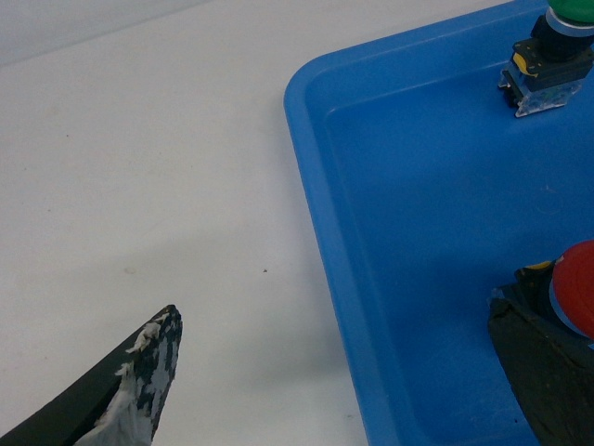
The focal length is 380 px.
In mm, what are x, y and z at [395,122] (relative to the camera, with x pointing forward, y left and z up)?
(252, -60, 75)

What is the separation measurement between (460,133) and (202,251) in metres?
0.183

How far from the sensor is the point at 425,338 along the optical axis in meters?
0.199

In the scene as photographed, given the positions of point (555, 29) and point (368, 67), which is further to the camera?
point (368, 67)

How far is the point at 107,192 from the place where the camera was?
0.273 m

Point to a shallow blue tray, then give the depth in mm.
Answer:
(319, 186), 212 mm

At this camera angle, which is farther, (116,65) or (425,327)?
(116,65)

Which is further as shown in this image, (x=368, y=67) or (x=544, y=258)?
(x=368, y=67)

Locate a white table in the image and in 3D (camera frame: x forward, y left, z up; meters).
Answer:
(140, 186), at (0.270, 0.119, 0.034)

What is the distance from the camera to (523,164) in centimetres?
22.7

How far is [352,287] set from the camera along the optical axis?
18.8cm

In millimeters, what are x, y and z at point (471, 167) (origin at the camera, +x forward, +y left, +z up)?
(231, -102, 41)

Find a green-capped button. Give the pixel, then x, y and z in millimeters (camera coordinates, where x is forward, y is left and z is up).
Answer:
(548, 56), at (202, -132, 97)

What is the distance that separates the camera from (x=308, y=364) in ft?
0.675

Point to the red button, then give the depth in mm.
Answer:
(576, 297), 129 mm

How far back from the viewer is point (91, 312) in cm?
23.9

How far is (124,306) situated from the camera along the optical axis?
0.776ft

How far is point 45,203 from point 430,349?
0.936 feet

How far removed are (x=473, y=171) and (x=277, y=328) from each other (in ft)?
0.498

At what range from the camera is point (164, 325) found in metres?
0.090

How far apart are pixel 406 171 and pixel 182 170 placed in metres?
0.155
